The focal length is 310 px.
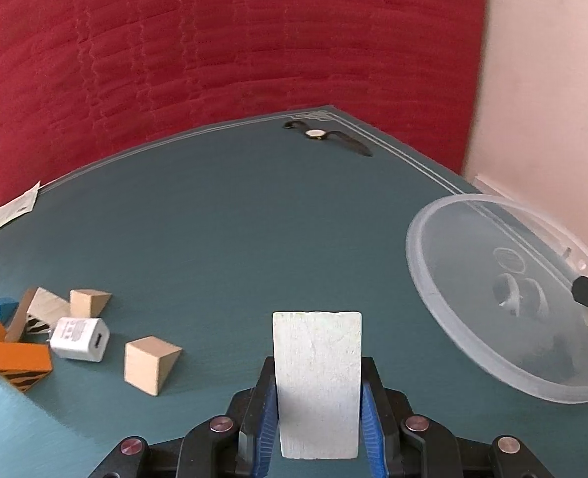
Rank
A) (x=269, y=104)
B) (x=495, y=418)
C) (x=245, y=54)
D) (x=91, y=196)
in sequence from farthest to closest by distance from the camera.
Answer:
(x=269, y=104) > (x=245, y=54) > (x=91, y=196) > (x=495, y=418)

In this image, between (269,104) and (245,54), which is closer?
(245,54)

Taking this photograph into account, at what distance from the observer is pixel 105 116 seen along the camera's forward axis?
18.82 inches

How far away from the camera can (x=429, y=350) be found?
0.589ft

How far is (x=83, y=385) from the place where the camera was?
6.42 inches

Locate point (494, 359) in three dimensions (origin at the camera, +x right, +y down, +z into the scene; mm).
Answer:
(110, 63, 133)

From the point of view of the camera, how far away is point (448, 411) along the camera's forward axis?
0.144m

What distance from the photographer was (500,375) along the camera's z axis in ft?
0.417

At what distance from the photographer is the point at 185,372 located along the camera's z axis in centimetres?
17.5

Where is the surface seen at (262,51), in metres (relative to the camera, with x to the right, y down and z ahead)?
(-0.071, -0.376, 0.529)

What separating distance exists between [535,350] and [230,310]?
234mm

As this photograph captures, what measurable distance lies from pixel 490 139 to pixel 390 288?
841mm

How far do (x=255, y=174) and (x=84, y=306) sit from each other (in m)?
0.252

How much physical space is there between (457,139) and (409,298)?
32.14 inches

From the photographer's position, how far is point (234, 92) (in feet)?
1.831

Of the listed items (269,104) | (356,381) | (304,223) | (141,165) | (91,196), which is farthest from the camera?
(269,104)

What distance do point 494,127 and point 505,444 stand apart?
974mm

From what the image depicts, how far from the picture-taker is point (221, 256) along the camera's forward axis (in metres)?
0.262

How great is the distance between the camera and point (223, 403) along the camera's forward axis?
15.9 centimetres

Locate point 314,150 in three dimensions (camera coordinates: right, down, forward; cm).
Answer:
(2.8, -13.0, 43.5)

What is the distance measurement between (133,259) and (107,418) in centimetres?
15.5

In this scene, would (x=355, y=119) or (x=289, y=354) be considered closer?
(x=289, y=354)

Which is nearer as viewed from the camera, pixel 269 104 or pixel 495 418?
pixel 495 418
